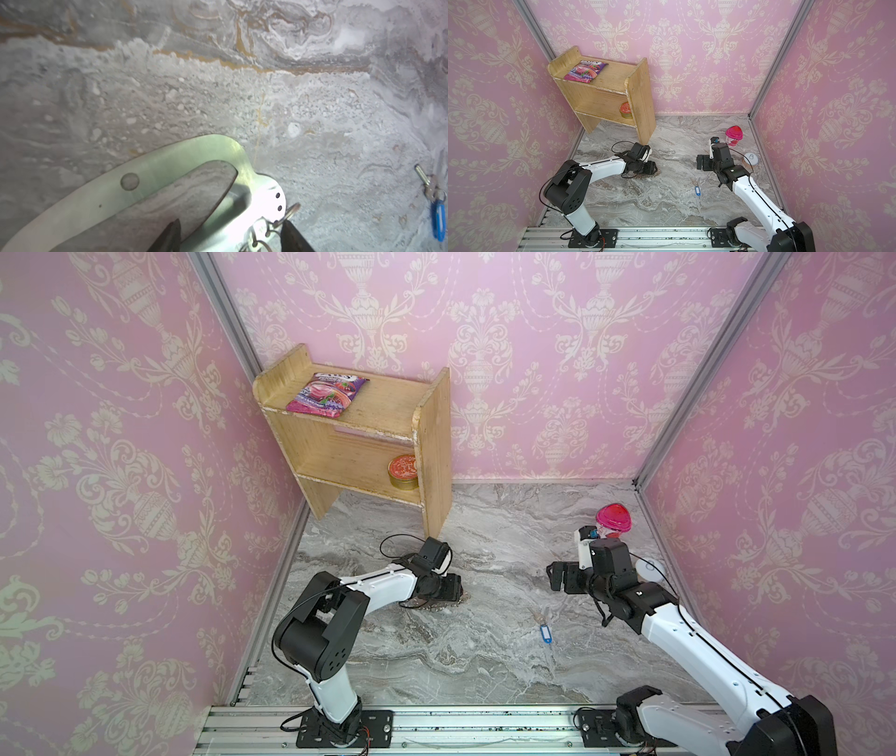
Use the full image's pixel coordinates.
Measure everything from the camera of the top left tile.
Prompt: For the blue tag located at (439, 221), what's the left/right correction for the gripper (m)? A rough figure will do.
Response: right 0.23 m

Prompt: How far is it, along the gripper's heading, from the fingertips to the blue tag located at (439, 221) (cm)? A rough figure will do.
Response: roughly 7 cm

